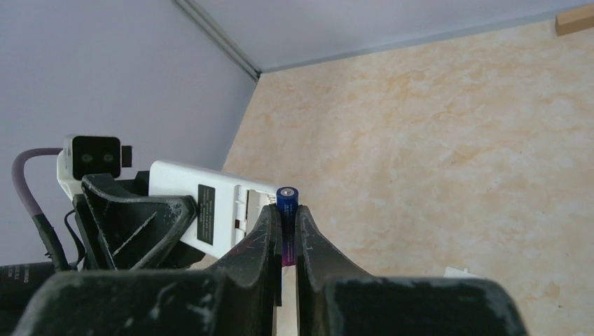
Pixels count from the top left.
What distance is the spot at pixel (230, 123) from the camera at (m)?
Roughly 0.886 m.
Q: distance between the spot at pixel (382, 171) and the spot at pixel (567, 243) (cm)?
Just about 26.1 cm.
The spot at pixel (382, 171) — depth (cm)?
Roughly 53.6 cm.
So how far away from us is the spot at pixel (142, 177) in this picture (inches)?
It's roughly 10.7 in from the lens.
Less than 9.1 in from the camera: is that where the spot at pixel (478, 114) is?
No.
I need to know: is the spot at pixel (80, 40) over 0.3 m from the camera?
Yes.
